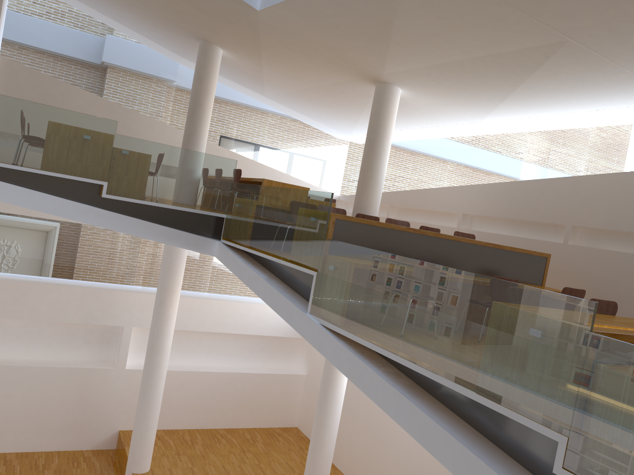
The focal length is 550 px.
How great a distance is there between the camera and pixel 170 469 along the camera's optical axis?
411 inches

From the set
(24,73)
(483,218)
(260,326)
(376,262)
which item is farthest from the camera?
(260,326)

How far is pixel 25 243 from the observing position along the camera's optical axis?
10.7 metres

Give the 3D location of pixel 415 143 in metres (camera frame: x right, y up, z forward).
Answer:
(2.02, 1.93, 11.21)

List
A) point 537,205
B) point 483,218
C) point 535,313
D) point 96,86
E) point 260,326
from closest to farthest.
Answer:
1. point 535,313
2. point 537,205
3. point 483,218
4. point 96,86
5. point 260,326

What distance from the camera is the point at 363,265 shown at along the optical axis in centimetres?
482

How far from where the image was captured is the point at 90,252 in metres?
11.3

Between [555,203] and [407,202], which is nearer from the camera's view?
[555,203]

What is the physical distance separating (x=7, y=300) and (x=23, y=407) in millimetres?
2175

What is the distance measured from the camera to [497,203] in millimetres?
8831

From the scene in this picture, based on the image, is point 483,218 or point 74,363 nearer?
point 483,218

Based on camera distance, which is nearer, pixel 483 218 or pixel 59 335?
pixel 483 218

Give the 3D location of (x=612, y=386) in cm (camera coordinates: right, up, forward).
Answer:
(155, -78, 287)

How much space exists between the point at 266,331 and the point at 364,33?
7.86 meters

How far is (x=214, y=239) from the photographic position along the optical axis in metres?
7.68

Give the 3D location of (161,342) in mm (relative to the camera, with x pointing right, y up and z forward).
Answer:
(-2824, -1911, 9997)

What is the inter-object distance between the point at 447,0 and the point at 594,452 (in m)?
4.35

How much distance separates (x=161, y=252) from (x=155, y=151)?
205 inches

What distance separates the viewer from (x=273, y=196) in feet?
21.1

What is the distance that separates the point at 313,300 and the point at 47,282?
25.1 ft

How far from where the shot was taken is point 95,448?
11.5 metres

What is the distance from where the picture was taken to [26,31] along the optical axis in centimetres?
1032

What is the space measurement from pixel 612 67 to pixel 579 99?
1.22 m
